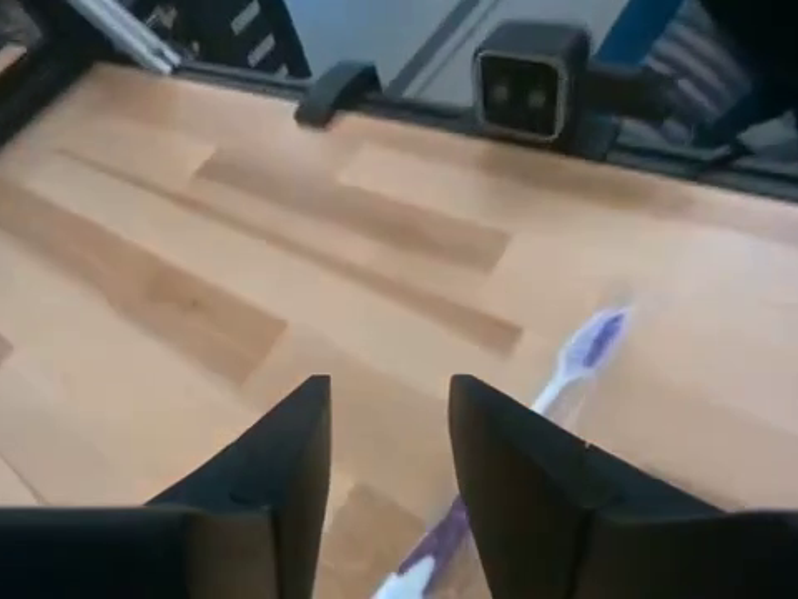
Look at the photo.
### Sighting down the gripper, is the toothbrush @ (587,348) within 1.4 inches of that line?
No.

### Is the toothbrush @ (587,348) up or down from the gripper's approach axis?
Down.

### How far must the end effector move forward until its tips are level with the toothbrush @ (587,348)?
About 3 inches.

